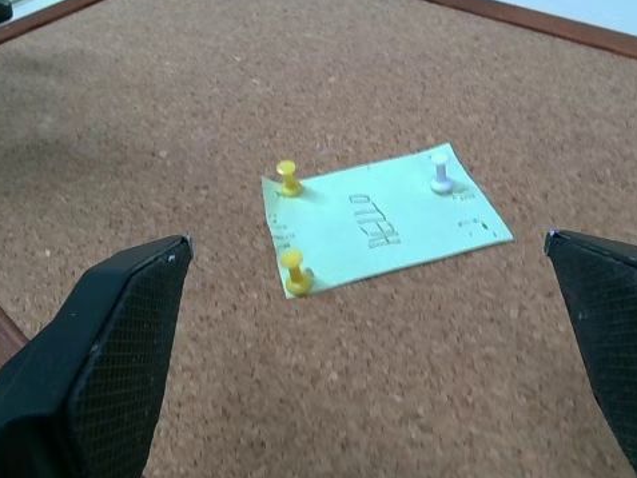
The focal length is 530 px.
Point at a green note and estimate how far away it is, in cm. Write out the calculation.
Position in the image: (365, 222)
Opposite edges: (273, 239), (481, 193)
Span in the image = √((481 - 273)² + (239 - 193)²) = 213 px
True span ≈ 7.5 cm
Distance from the camera = focal length · true span / span in the image = 530 · 7.5 / 213 = 18.7 cm
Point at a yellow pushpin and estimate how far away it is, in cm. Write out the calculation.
Position in the image: (299, 282)
Opposite edges: (293, 250), (302, 295)
Span in the image = √((302 - 293)² + (295 - 250)²) = 46 px
True span ≈ 1.4 cm
Distance from the camera = focal length · true span / span in the image = 530 · 1.4 / 46 = 16.1 cm
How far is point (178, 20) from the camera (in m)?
0.304
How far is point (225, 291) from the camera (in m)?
0.164
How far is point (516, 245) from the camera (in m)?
0.170
